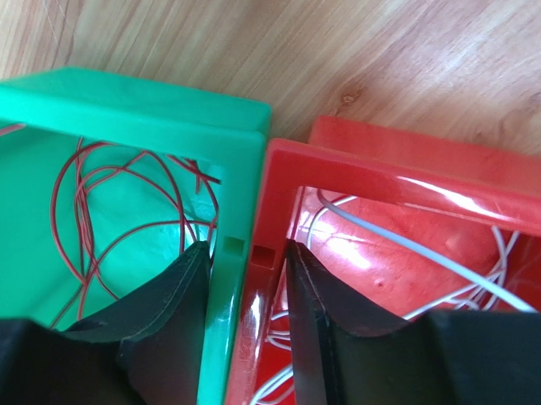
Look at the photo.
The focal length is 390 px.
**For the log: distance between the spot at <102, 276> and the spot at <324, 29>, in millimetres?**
Approx. 191 mm

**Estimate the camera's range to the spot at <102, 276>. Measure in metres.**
Approx. 0.238 m

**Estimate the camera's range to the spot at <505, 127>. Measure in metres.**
Approx. 0.164 m

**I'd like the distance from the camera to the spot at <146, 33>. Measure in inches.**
Approx. 6.7 in

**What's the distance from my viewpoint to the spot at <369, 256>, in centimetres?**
Approx. 19.6 cm

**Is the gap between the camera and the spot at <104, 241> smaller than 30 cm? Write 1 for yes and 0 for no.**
1

